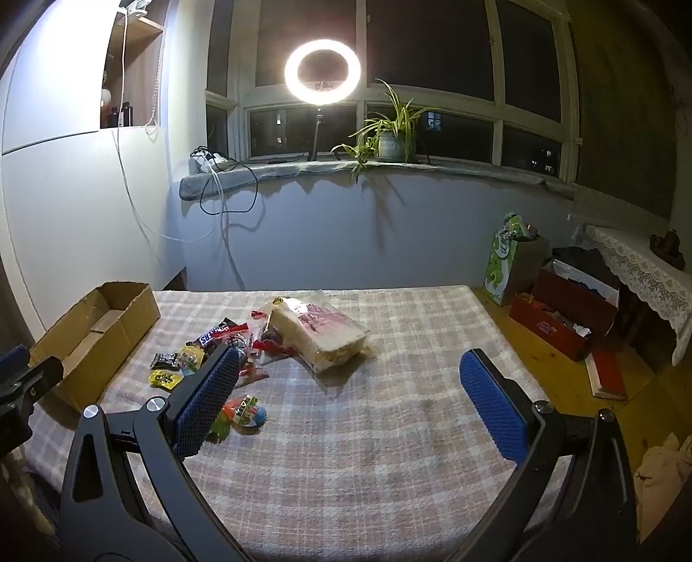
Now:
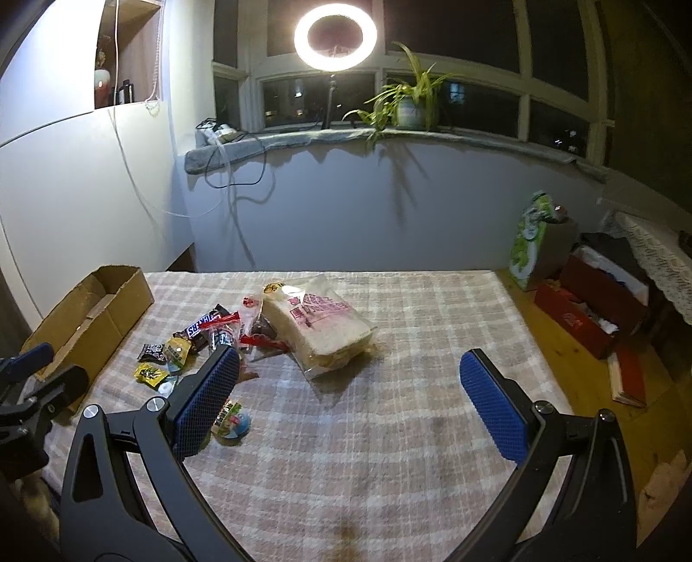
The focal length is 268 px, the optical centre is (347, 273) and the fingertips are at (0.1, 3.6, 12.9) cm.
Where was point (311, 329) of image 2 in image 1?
[316, 333]
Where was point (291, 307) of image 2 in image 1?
[298, 314]
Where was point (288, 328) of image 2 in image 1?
[296, 333]
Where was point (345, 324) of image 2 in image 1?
[343, 329]
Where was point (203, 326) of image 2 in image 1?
[215, 335]
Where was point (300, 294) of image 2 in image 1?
[304, 305]
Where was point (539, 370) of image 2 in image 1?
[511, 362]
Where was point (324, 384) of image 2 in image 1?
[328, 379]
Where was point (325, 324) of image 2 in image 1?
[326, 329]
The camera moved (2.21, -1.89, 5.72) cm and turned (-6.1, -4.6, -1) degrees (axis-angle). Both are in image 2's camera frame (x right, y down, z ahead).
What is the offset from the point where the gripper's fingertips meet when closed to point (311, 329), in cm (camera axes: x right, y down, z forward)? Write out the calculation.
Match in image 1: (316, 333)
Lens distortion: small
Without the rotation = (316, 333) rotated by (6.1, 4.6, 1) degrees = (337, 303)
Disparity in x = 337 − 311 = 26 px
Pixels from centre = 337 − 347 = -10 px
Depth = (focal length × move right − pixels from centre × move ahead) ÷ disparity = (268 × 2.21 − (-10) × 5.72) ÷ 26 = (592.28 − (-57.2)) ÷ 26 = 649.48 ÷ 26 = 25.0 cm
Right of the camera ≈ -3.4 cm
Down from the camera ≈ 5.4 cm
Offset = (right, down, depth) − fingertips = (-3.4, 5.4, 25.0) − (0.1, 3.6, 12.9) = (-3.5, 1.8, 12.1) cm
Between the fingers? no
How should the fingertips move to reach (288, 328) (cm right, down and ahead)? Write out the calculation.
Match in image 1: (296, 333)
Lens distortion: small
Without the rotation = (296, 333) rotated by (6.1, 4.6, 1) degrees = (318, 302)
Disparity in x = 318 − 288 = 30 px
Pixels from centre = 318 − 347 = -29 px
Depth = (focal length × move right − pixels from centre × move ahead) ÷ disparity = (268 × 2.21 − (-29) × 5.72) ÷ 30 = (592.28 − (-165.88)) ÷ 30 = 758.16 ÷ 30 = 25.3 cm
Right of the camera ≈ -5.7 cm
Down from the camera ≈ 5.4 cm
Offset = (right, down, depth) − fingertips = (-5.7, 5.4, 25.3) − (0.1, 3.6, 12.9) = (-5.8, 1.8, 12.4) cm
Between the fingers? no
